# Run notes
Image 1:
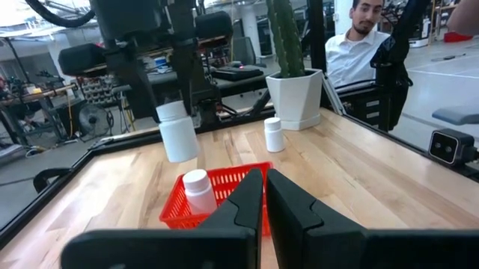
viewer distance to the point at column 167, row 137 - 11.3 inches.
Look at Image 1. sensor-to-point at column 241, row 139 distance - 24.6 inches.
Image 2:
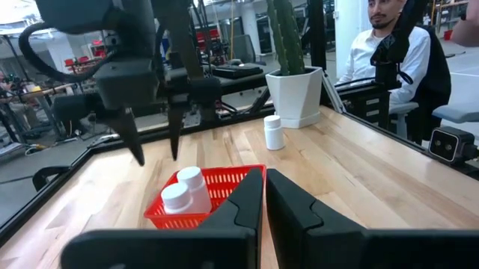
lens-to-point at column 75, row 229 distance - 15.7 inches.
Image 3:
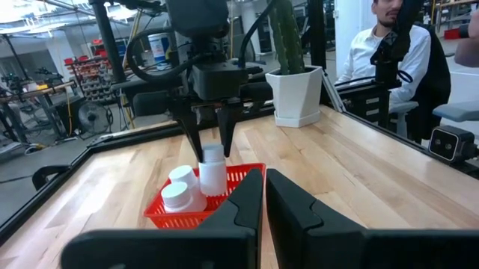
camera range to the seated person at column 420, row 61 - 37.2 inches.
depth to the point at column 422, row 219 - 11.6 inches.
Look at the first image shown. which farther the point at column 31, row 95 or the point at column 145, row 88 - The point at column 31, row 95.
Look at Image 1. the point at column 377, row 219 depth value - 12.3 inches.
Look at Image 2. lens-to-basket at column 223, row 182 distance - 15.2 inches.
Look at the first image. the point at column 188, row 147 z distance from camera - 11.7 inches.
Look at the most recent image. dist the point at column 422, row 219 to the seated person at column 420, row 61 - 35.6 inches.
